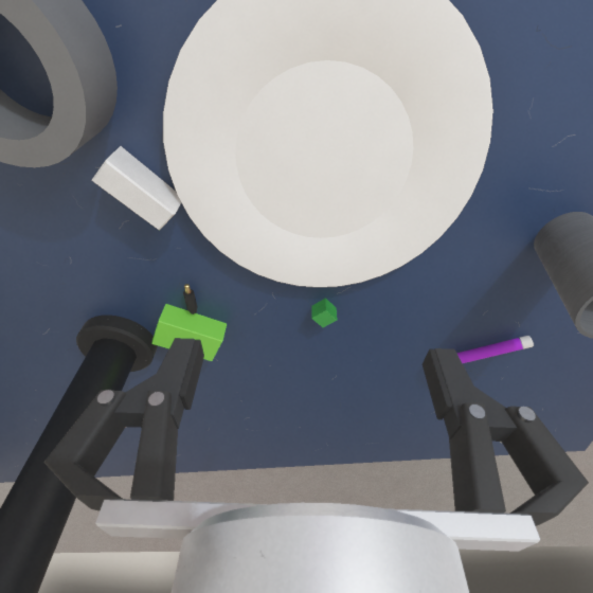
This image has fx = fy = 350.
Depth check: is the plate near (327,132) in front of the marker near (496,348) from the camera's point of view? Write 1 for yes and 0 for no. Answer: 1
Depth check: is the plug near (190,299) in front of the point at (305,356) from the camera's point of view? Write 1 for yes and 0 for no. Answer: 1
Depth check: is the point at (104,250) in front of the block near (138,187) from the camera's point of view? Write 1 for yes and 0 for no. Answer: 0
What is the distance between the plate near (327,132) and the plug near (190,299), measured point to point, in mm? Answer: Around 218 millimeters.
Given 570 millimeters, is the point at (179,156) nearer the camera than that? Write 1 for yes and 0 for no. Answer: 1
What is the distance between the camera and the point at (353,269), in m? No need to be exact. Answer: I'd estimate 0.34 meters.
